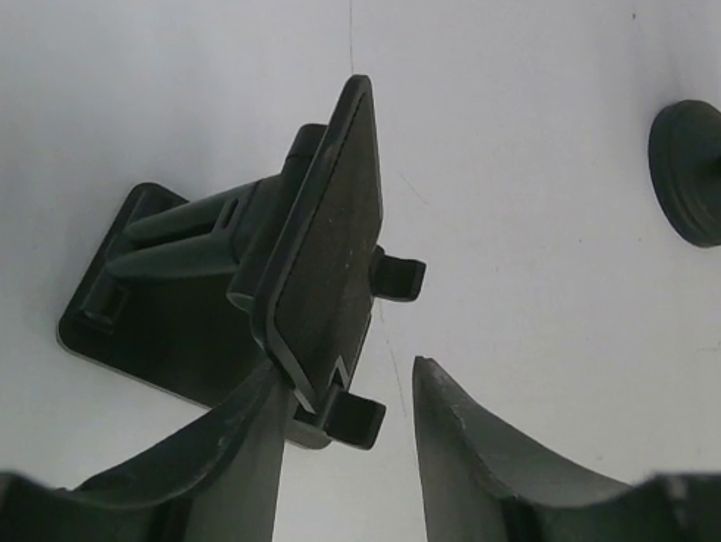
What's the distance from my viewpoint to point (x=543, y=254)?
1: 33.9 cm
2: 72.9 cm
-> 1
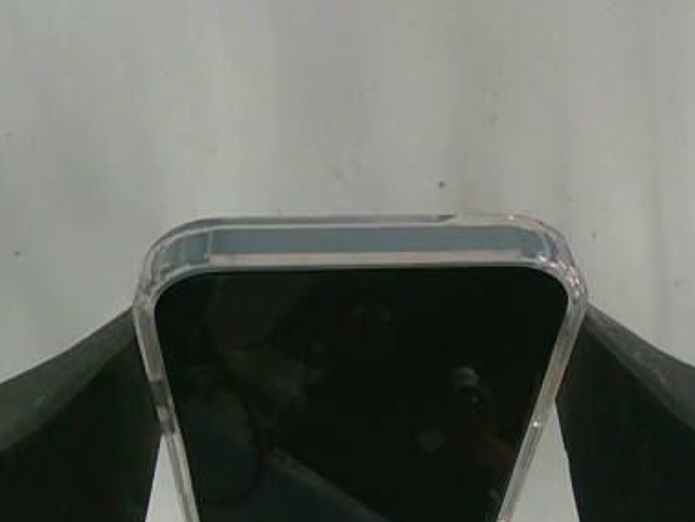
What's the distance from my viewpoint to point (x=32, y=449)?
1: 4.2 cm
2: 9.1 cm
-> 2
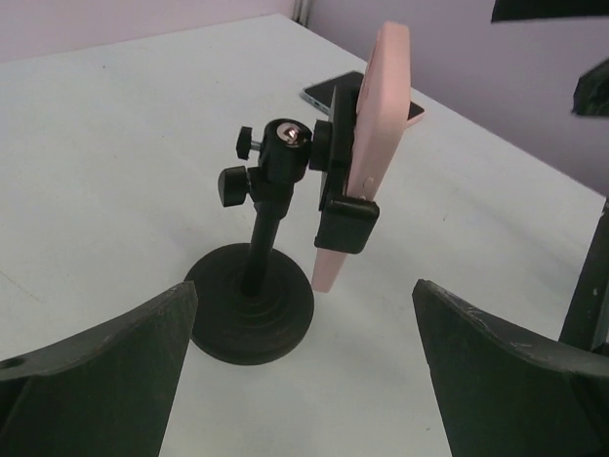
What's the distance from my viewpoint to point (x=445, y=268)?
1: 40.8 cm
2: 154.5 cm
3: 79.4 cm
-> 1
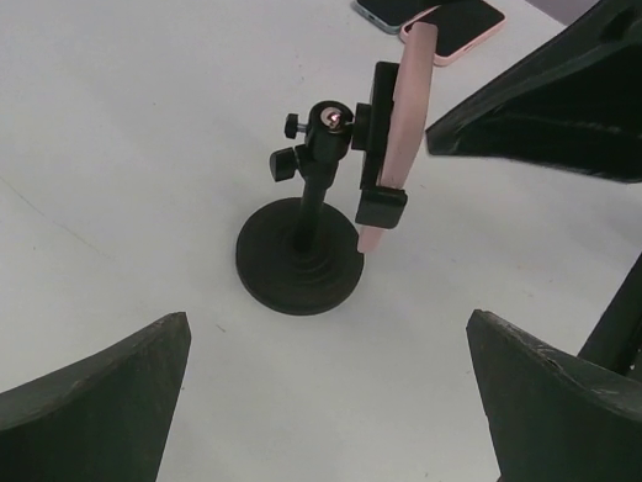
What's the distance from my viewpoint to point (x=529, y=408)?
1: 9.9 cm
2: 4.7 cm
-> 1
